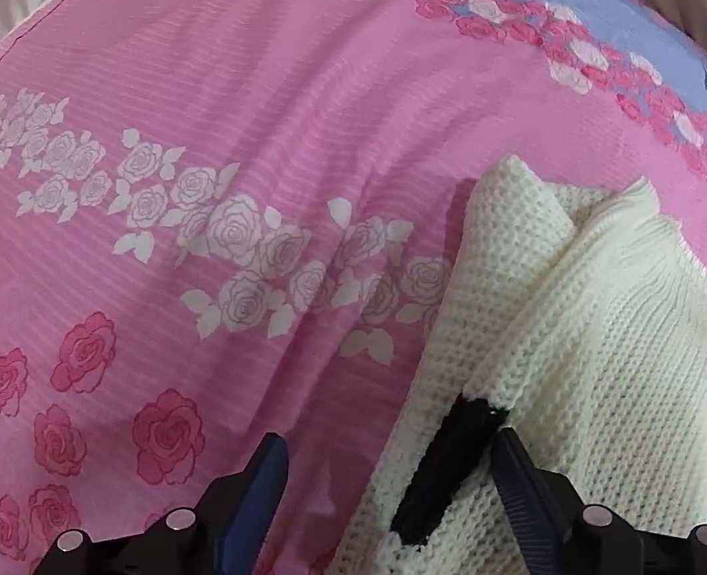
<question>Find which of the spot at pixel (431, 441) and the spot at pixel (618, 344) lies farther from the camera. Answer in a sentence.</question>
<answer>Out of the spot at pixel (431, 441) and the spot at pixel (618, 344), the one further from the camera is the spot at pixel (618, 344).</answer>
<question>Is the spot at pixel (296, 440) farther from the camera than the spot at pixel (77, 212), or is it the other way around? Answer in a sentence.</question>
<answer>Of the spot at pixel (296, 440) and the spot at pixel (77, 212), the one with the larger depth is the spot at pixel (77, 212).</answer>
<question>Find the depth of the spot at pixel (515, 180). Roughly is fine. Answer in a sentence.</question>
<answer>The spot at pixel (515, 180) lies at roughly 14 cm from the camera.</answer>
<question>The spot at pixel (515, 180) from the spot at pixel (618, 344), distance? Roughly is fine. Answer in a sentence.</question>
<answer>The direct distance between the spot at pixel (515, 180) and the spot at pixel (618, 344) works out to 7 cm.</answer>
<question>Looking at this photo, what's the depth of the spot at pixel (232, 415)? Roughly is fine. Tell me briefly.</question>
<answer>The spot at pixel (232, 415) sits 14 cm from the camera.</answer>
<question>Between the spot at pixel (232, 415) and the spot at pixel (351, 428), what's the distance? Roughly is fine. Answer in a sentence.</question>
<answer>Going straight from the spot at pixel (232, 415) to the spot at pixel (351, 428) covers 4 cm.</answer>
